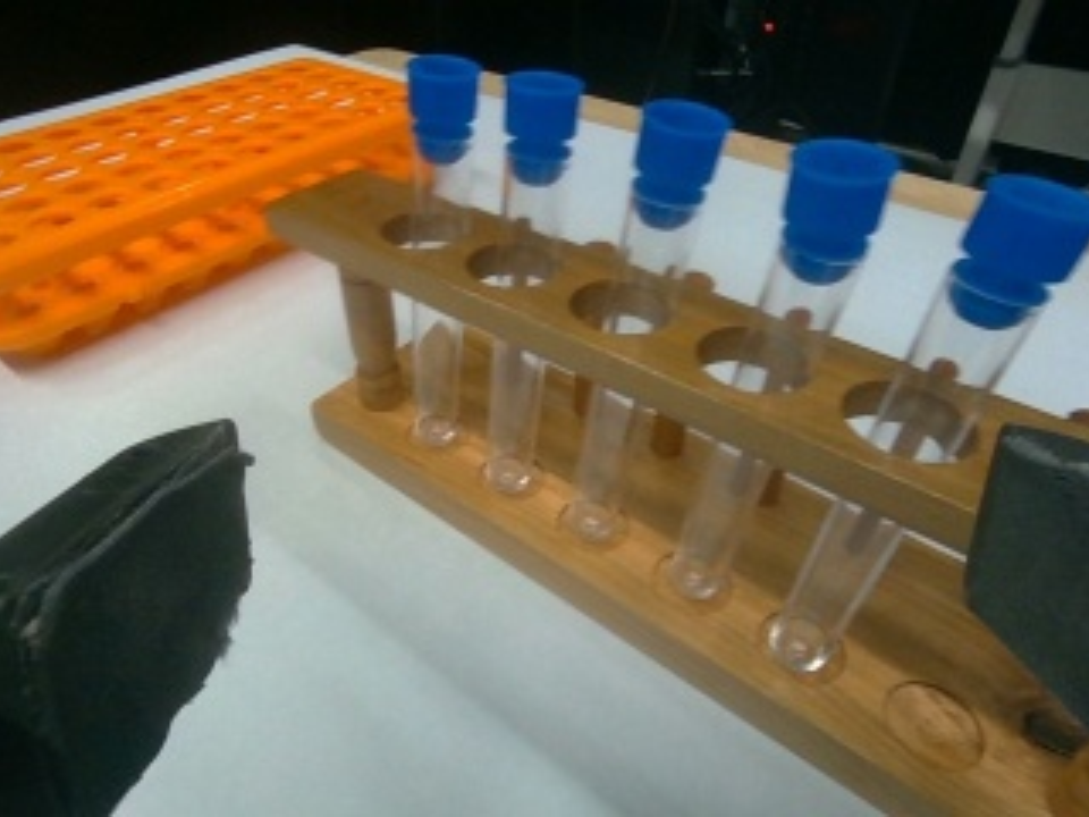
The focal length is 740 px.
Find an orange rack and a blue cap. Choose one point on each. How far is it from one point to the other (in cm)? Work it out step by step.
Orange rack: pixel (73, 222), depth ≈ 27.7 cm
Blue cap: pixel (682, 127), depth ≈ 13.7 cm
Gap across the image ≈ 20.1 cm
Depth gap = 27.7 − 13.7 = 14.0 cm
Total distance = √(gap across the image² + depth gap²) = √(20.1² + 14.0²) = 24.5 cm
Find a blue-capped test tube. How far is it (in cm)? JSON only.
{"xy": [1039, 219], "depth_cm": 10.1}
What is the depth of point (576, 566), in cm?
19.4
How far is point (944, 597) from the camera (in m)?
0.185
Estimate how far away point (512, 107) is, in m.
0.149
